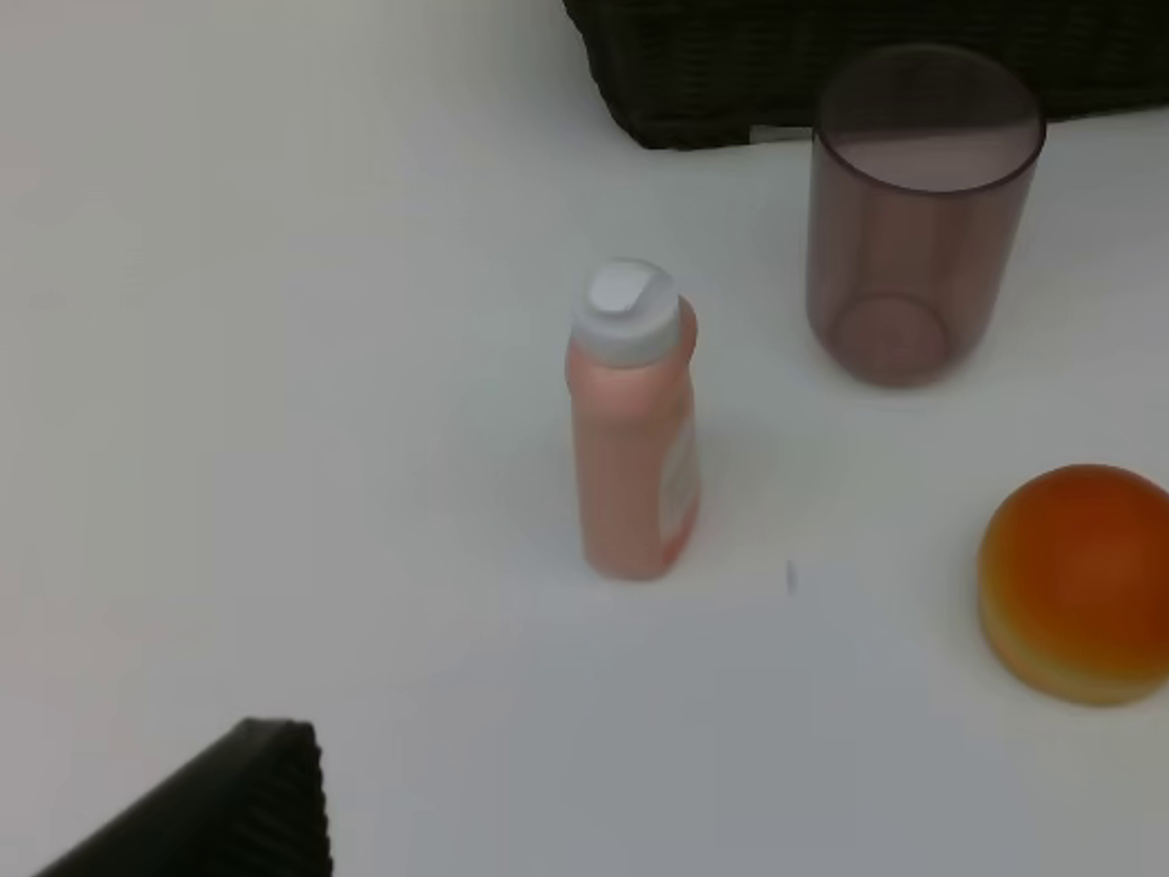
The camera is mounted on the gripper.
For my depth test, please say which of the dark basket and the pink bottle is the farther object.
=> The dark basket.
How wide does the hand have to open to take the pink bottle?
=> 35mm.
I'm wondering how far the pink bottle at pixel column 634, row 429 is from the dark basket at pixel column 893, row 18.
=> 214mm.
